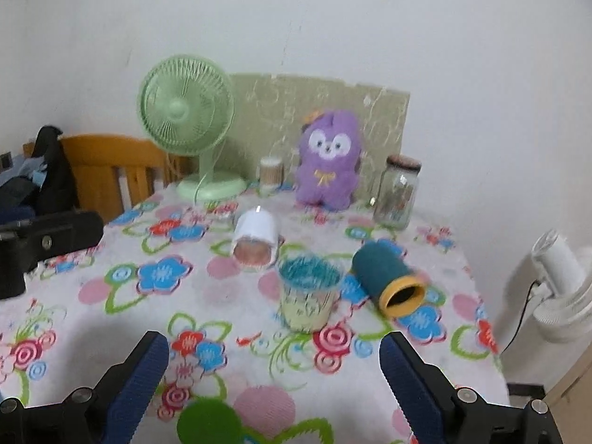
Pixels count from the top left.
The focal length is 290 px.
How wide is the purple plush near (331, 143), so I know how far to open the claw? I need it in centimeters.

roughly 12.4 cm

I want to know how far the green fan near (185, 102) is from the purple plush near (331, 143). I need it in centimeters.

Best guess: 31.2 cm.

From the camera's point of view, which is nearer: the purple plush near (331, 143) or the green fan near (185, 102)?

The green fan, I think.

